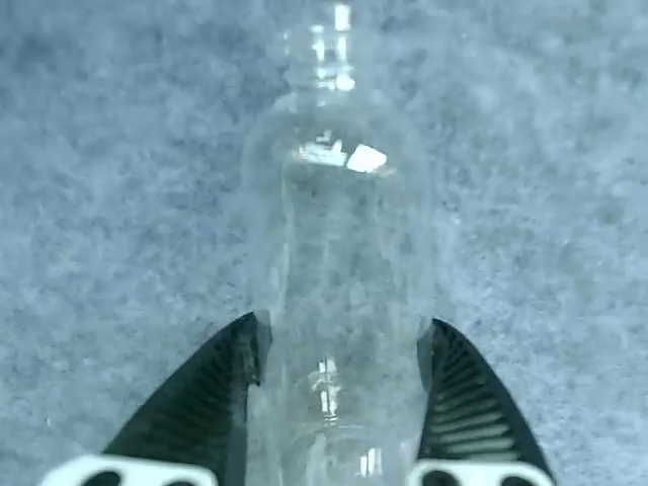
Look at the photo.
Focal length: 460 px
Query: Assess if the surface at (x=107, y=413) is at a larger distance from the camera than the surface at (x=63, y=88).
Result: yes
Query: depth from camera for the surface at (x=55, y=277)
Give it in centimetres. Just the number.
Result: 12.8
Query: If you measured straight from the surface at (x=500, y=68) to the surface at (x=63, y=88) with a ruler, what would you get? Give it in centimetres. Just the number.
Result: 10.6
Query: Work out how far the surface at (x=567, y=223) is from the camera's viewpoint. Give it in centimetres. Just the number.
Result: 12.4
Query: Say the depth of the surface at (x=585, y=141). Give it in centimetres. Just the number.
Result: 11.7
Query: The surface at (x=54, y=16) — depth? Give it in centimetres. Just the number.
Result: 10.6
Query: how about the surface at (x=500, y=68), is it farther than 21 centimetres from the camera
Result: no
